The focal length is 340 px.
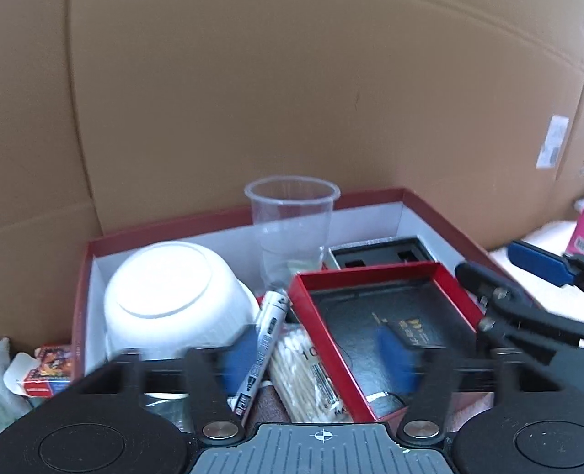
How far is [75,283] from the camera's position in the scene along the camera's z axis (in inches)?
9.71

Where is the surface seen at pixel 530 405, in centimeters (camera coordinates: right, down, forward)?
(5.2, 3.7, 5.5)

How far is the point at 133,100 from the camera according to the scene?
19.7 centimetres

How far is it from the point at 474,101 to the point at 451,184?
0.334ft

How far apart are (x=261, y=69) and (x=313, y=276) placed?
0.486ft

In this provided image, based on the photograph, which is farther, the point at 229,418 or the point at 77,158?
the point at 77,158

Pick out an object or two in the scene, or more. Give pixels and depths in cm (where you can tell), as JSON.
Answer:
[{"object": "clear plastic cup", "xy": [291, 222]}, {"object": "large red box", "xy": [234, 220], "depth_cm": 26.8}, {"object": "cardboard wall", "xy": [307, 76], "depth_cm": 23.5}, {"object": "small red packet", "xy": [49, 371], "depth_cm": 21.4}, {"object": "upturned white bowl", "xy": [174, 295], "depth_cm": 18.5}, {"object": "black insert", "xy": [380, 252], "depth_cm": 29.1}]

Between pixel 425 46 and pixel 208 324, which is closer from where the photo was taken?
pixel 208 324

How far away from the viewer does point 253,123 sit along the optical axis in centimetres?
24.1

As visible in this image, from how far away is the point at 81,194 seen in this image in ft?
0.71

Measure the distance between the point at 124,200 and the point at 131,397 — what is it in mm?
197

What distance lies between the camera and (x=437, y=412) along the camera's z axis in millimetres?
61

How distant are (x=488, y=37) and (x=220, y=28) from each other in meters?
0.27

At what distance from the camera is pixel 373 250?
0.29 metres

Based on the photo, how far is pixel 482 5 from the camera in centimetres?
24.3

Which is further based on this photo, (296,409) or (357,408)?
(296,409)

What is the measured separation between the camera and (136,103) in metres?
0.20

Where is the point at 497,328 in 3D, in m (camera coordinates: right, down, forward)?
(0.090, 0.040, 0.127)
